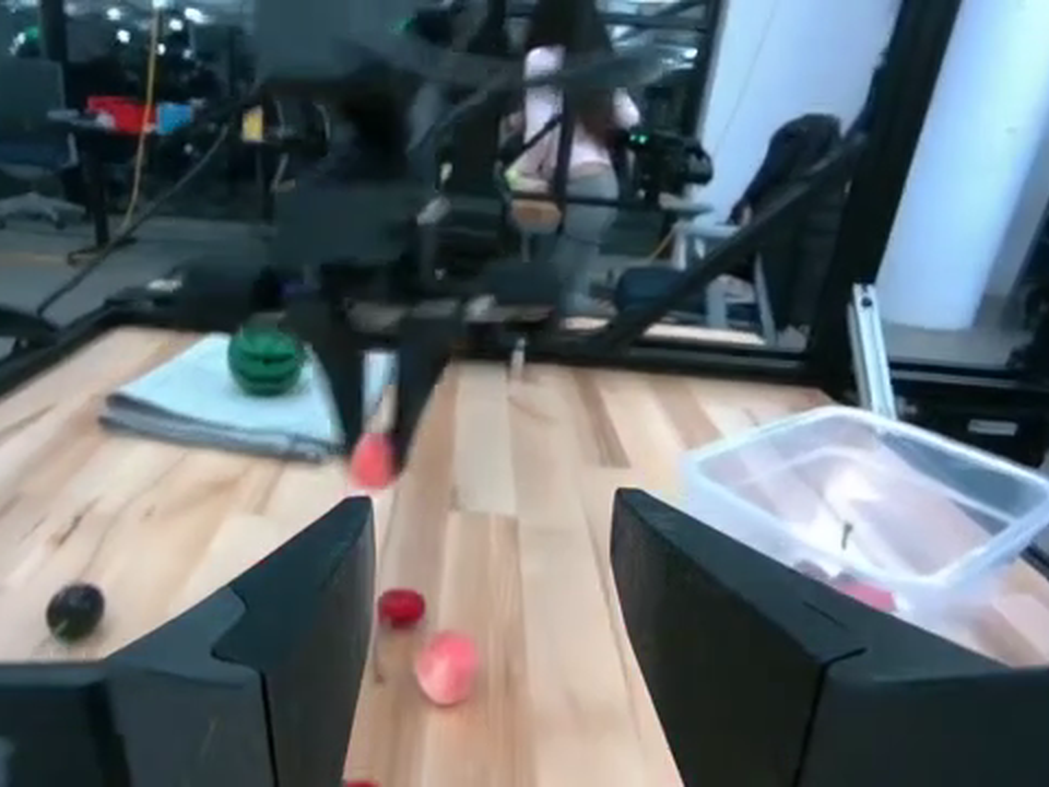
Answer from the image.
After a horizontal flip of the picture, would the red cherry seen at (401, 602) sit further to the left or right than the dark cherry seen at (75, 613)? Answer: Left.
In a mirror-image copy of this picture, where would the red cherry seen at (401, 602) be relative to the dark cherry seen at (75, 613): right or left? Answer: Left.
